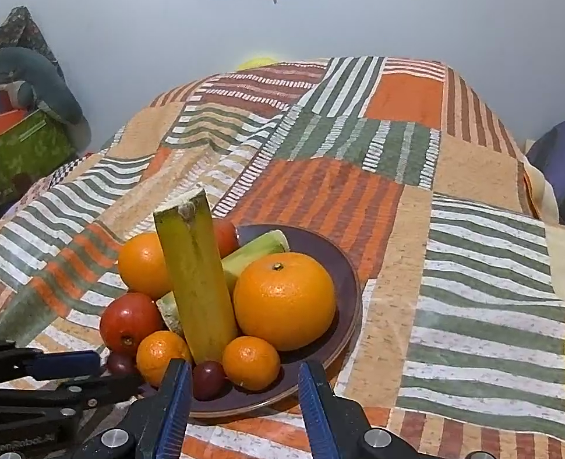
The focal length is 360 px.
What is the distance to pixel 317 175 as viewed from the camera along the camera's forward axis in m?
0.403

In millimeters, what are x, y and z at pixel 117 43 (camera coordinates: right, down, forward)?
(-648, -806, 1254)

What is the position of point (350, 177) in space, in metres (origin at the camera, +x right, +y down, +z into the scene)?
(0.077, -0.060, 0.405)

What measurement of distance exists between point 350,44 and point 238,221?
1.100 m

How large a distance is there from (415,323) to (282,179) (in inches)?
9.00

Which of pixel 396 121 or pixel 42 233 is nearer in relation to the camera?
pixel 42 233

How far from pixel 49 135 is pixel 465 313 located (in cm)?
171.2

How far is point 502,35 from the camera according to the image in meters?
1.012

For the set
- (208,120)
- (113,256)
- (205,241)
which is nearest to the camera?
(205,241)

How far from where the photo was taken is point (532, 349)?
0.660 feet

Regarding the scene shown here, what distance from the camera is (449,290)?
0.807 ft

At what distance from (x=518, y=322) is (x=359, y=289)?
123mm

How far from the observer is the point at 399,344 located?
0.746ft

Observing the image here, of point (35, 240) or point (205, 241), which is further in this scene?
point (35, 240)

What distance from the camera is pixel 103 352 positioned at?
243 mm

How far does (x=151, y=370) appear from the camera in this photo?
0.199 meters

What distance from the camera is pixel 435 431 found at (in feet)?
0.522

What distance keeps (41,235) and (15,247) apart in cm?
3.8

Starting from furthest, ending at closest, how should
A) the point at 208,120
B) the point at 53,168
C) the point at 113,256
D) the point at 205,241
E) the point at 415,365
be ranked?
the point at 53,168 > the point at 208,120 > the point at 113,256 > the point at 415,365 > the point at 205,241

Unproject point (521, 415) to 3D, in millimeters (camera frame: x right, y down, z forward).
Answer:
(150, 103, 162)

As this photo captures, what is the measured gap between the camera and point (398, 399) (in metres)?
0.189

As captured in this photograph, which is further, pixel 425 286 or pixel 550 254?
pixel 550 254

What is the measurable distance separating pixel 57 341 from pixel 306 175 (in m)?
0.308
